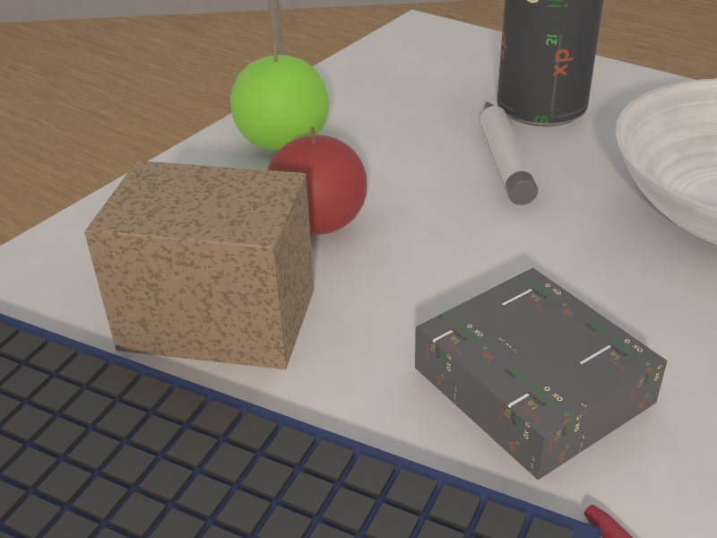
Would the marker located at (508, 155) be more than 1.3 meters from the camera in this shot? No.
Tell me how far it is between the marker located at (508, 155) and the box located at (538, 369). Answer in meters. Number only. 0.207
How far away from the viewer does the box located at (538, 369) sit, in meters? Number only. 0.394
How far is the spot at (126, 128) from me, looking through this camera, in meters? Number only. 2.487
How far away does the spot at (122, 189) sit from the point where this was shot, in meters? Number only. 0.433
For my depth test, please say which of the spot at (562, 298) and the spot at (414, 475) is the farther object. spot at (562, 298)
